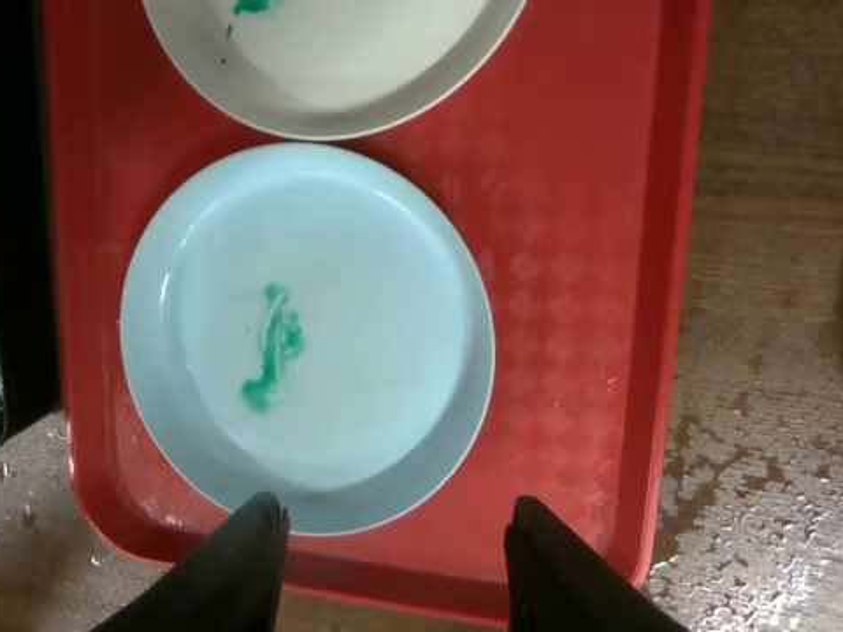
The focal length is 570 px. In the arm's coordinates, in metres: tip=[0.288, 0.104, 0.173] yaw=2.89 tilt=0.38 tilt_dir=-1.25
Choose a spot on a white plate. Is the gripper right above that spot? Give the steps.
White plate: at (336, 51)
Where the gripper would land: (474, 350)
Error right in the picture ≈ -0.067 m
Error up in the picture ≈ 0.138 m
Picture right, in the arm's axes = (cos(yaw), sin(yaw)) = (cos(2.89), sin(2.89)) = (-0.969, 0.249)
Picture up, in the arm's axes = (-sin(yaw), cos(yaw)) = (-0.249, -0.969)
Move = error right * picture right + error up * picture up = -0.067 * (-0.969, 0.249) + 0.138 * (-0.249, -0.969) = (0.031, -0.150) m
Goal = tip + move = (0.288, 0.104) + (0.031, -0.150) = (0.319, -0.046) m
Length of the move = sqrt(0.031^2 + (-0.150)^2) = 0.153 m
Lined up (within 0.02 m)? 0.153 >= 0.02, so no
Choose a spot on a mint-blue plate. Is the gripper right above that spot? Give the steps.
Mint-blue plate: at (304, 334)
Where the gripper would land: (474, 350)
Error right in the picture ≈ -0.084 m
Error up in the picture ≈ 0.003 m
Picture right, in the arm's axes = (cos(yaw), sin(yaw)) = (cos(2.89), sin(2.89)) = (-0.969, 0.249)
Picture up, in the arm's axes = (-sin(yaw), cos(yaw)) = (-0.249, -0.969)
Move = error right * picture right + error up * picture up = -0.084 * (-0.969, 0.249) + 0.003 * (-0.249, -0.969) = (0.081, -0.024) m
Goal = tip + move = (0.288, 0.104) + (0.081, -0.024) = (0.369, 0.080) m
Length of the move = sqrt(0.081^2 + (-0.024)^2) = 0.084 m
Lined up (within 0.02 m)? 0.084 >= 0.02, so no
